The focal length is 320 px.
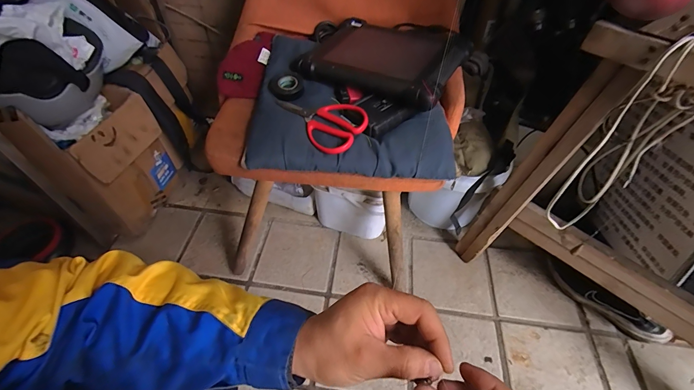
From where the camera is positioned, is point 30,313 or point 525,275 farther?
point 525,275

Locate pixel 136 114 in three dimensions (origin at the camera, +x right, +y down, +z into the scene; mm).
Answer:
(-528, -202, 800)

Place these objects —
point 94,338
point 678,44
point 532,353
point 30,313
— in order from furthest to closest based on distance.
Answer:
point 532,353 → point 678,44 → point 94,338 → point 30,313

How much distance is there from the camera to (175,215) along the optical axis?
3.278ft

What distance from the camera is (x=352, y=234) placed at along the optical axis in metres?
0.932

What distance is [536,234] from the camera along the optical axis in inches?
29.86

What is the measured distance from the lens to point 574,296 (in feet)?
2.716

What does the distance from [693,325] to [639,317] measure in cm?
14.1

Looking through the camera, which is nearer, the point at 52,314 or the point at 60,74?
the point at 52,314

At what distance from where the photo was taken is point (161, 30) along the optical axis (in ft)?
3.098

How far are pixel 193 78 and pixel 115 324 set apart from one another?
3.151 ft

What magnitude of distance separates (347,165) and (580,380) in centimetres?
71.4

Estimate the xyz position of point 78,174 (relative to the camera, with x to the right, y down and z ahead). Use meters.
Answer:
(-0.615, -0.047, 0.727)

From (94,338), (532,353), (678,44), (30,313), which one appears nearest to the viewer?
(30,313)

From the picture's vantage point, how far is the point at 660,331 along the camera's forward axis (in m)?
0.747

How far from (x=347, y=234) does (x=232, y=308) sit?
25.99 inches

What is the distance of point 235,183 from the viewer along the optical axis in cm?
98.8

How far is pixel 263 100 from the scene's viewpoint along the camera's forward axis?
2.064 feet

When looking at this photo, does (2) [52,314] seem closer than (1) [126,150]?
Yes

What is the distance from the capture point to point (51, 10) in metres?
0.623

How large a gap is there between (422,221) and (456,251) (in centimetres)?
13.0

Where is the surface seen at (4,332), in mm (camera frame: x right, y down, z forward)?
(-253, 101, 234)

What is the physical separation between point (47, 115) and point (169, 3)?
513 mm
